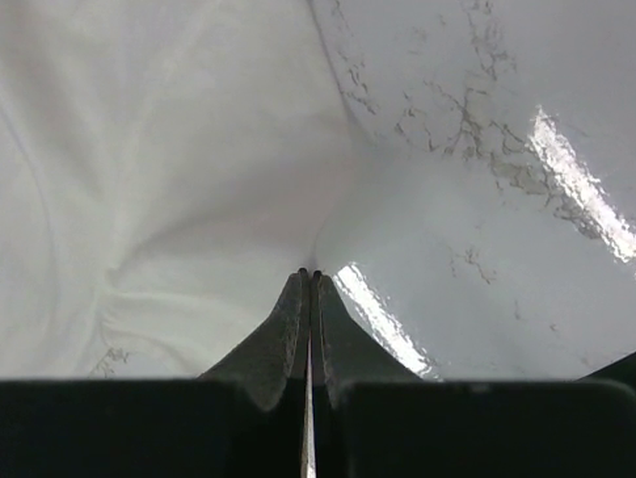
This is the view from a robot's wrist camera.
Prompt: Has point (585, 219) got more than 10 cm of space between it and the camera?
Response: yep

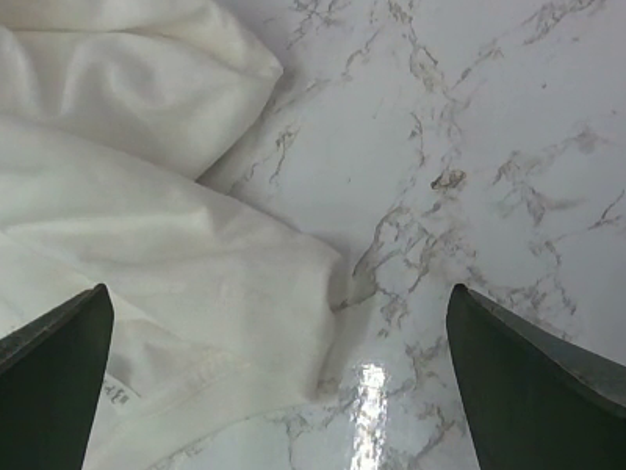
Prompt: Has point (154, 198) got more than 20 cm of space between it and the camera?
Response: yep

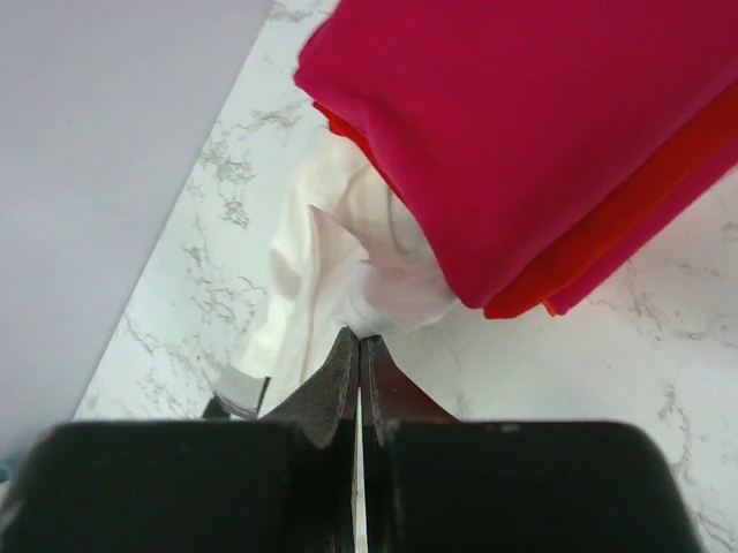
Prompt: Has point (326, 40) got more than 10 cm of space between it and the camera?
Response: yep

